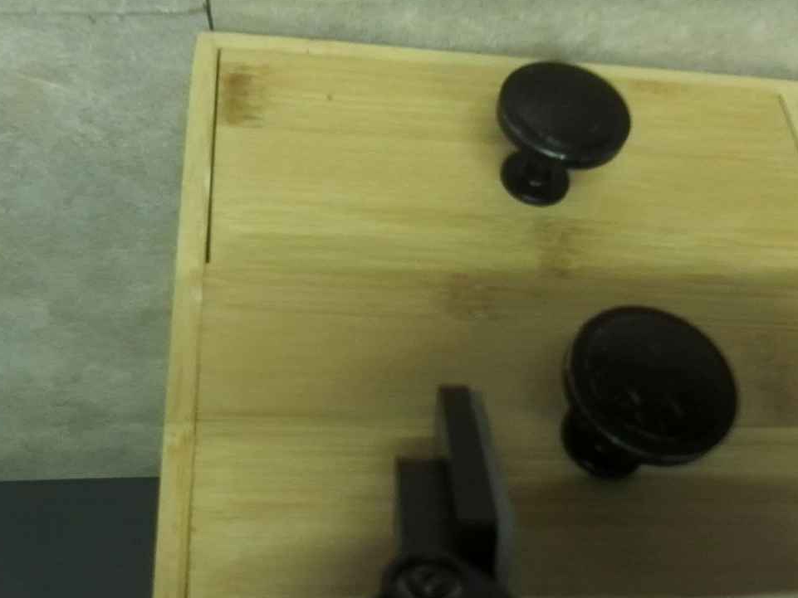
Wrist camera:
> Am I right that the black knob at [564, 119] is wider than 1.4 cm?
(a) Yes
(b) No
(a)
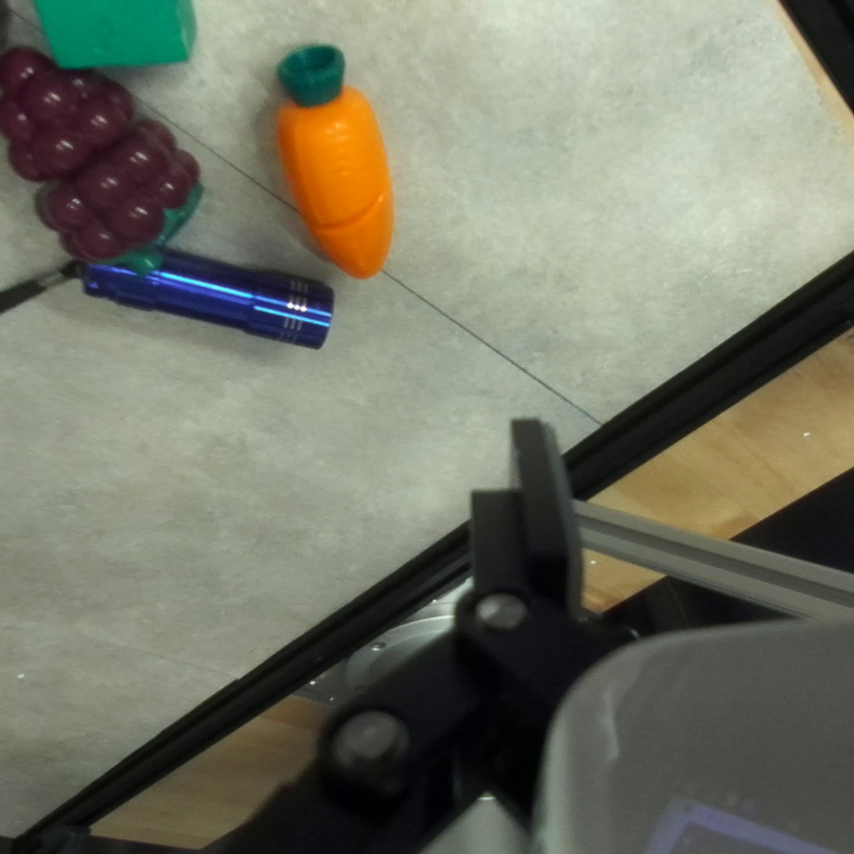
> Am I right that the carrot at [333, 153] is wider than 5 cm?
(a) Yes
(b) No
(b)
